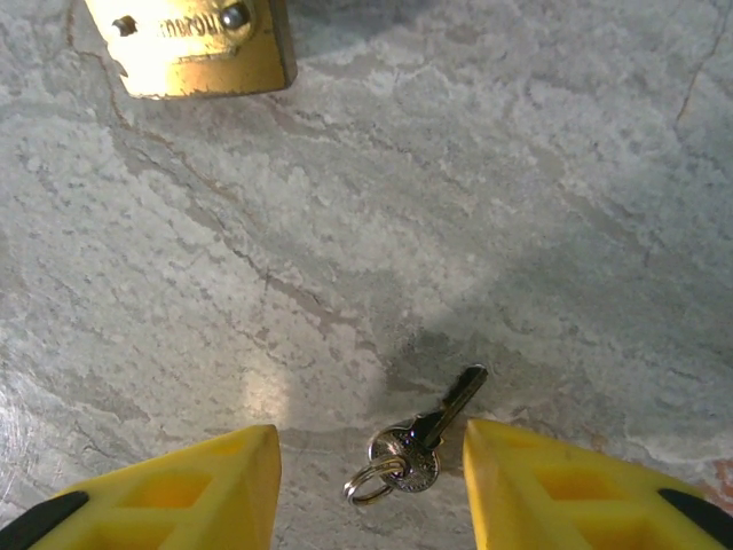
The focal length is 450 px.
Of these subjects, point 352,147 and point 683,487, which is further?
point 352,147

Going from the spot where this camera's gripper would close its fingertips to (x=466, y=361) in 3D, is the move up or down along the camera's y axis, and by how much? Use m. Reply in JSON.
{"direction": "up", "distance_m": 0.017}

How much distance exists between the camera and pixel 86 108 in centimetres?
8.8

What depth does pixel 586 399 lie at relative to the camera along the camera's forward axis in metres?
0.093

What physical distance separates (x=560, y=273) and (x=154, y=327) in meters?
0.087

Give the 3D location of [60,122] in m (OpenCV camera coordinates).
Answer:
(-0.062, -0.031, 0.089)

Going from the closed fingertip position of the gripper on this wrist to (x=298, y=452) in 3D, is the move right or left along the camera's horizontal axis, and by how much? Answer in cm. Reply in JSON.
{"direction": "left", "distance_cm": 1.7}

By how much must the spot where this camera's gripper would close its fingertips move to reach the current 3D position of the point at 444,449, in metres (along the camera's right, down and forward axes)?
(0.016, 0.003, 0.006)

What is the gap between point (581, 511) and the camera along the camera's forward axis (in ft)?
0.193

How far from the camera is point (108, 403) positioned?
10.4cm

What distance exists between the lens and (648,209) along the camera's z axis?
83mm

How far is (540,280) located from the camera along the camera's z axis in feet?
0.288

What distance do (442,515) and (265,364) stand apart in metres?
0.054

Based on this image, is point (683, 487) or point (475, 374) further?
point (475, 374)

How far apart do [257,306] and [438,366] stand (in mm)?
40

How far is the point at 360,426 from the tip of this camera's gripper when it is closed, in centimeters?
0.7

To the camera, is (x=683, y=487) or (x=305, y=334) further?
(x=305, y=334)

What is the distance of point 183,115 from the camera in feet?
0.283

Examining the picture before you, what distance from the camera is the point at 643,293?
86 mm

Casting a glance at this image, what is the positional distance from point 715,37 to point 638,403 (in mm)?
69

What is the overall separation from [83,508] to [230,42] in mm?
71

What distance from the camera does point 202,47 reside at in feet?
0.226

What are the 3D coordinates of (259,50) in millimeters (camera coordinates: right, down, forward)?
(-17, -35, 70)

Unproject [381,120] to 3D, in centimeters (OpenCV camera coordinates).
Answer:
(0.3, -2.9, 8.3)
